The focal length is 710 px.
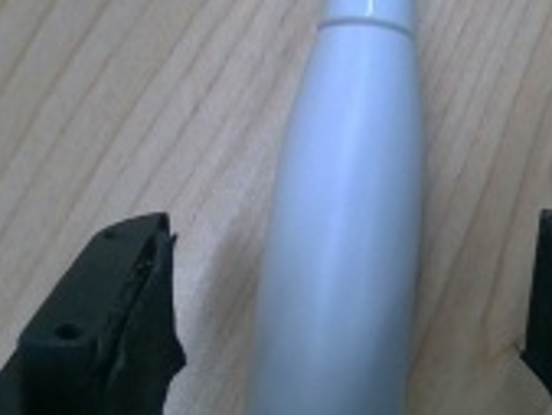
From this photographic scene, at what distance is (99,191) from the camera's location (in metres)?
0.130

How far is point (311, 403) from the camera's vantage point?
0.335 feet

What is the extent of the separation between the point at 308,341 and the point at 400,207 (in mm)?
24

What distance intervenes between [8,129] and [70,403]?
0.260 ft

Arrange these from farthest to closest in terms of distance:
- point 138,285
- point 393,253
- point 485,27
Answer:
point 485,27 → point 393,253 → point 138,285

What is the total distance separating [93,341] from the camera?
0.224 feet

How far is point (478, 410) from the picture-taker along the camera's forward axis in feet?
0.391

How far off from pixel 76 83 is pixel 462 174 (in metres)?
0.072

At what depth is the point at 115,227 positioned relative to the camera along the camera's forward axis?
0.094m

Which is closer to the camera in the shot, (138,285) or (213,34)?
(138,285)

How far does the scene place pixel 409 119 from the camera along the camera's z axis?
0.355ft

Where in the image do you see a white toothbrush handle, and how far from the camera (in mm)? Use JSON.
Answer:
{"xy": [338, 276], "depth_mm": 103}

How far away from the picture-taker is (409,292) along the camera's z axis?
108 mm

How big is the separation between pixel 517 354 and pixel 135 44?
88mm

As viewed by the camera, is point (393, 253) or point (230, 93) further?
point (230, 93)

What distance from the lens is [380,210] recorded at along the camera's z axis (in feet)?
0.343

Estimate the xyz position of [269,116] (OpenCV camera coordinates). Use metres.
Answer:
(-0.001, -0.016, 0.128)

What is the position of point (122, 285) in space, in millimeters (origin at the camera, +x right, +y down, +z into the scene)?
(-17, 9, 79)
